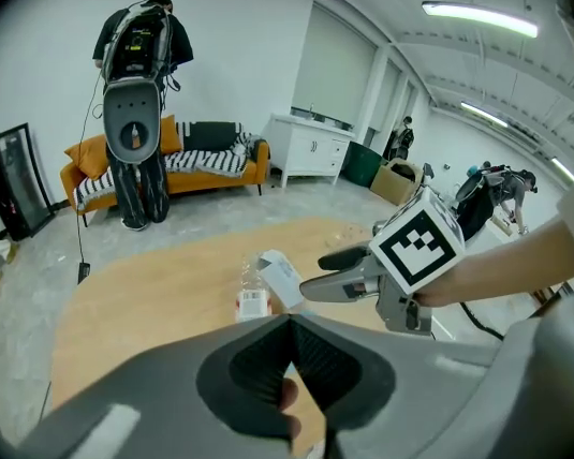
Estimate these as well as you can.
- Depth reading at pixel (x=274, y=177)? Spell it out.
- seven feet
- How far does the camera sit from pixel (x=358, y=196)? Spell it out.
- seven feet
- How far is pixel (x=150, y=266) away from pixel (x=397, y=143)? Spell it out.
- fourteen feet
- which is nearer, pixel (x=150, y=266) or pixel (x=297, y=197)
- pixel (x=150, y=266)
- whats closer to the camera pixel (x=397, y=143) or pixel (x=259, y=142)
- pixel (x=259, y=142)
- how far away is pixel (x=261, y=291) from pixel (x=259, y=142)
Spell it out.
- four feet
